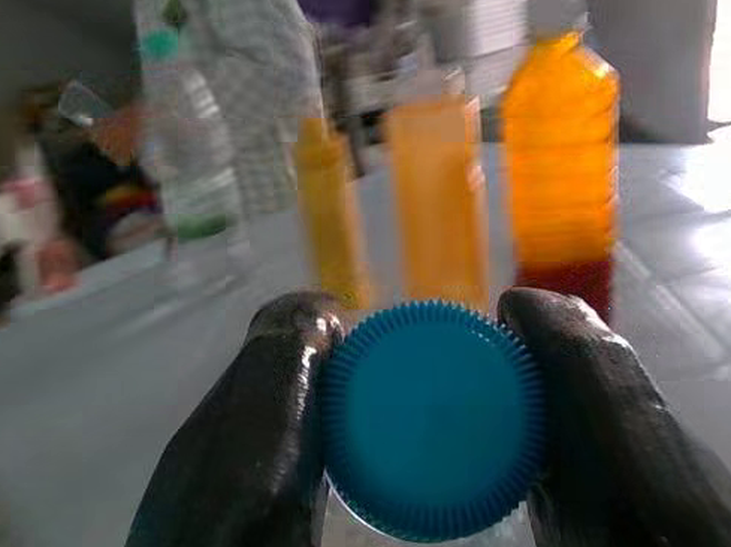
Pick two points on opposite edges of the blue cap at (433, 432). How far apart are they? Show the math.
Physical size ≈ 3.0 cm
Edge pixels: (433, 301), (433, 543)
Apparent size = 543 − 301 = 242 px
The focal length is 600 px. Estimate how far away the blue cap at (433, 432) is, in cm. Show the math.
Distance from the camera = focal length × physical size / apparent size = 600 × 3.0 / 242 = 7.4 cm
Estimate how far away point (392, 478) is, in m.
0.073
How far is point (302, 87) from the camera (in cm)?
101.3
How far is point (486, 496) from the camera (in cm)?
7.2
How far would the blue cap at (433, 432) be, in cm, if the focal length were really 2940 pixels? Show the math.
Distance from the camera = focal length × physical size / apparent size = 2940 × 3.0 / 242 = 36.4 cm
